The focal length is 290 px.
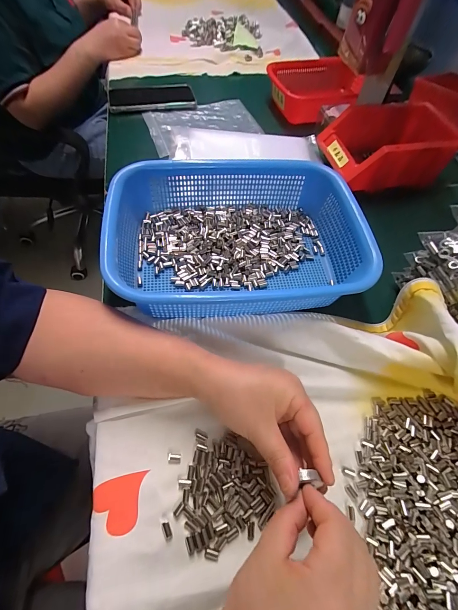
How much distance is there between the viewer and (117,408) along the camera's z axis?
27.3cm

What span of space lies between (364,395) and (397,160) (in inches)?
13.25

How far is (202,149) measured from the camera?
0.456 metres

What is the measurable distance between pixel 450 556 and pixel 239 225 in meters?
0.383

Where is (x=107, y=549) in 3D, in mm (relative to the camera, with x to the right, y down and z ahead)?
(-96, 193, 227)

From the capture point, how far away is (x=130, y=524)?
23.6cm

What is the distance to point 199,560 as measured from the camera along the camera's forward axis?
226 millimetres

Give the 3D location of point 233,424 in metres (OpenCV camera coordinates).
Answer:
(0.003, 0.096, 0.230)

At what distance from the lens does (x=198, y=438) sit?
268mm

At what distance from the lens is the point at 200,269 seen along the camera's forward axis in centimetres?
35.7

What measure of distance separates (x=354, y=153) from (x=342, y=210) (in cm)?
22.8

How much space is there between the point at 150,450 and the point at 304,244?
0.308 meters

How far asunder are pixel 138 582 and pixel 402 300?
342 millimetres

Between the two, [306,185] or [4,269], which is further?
[306,185]

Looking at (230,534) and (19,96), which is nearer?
(230,534)

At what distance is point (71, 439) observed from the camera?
40.2cm

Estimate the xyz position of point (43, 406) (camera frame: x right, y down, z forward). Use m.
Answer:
(-0.286, 0.157, 0.443)

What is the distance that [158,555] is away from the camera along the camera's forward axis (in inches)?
8.93

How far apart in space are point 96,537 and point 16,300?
20.5cm

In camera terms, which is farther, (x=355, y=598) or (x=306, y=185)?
(x=306, y=185)

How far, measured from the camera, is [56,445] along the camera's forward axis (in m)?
0.391

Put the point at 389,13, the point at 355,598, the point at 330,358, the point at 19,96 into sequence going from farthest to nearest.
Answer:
1. the point at 19,96
2. the point at 389,13
3. the point at 330,358
4. the point at 355,598

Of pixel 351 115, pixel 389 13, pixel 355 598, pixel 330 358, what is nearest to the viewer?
pixel 355 598
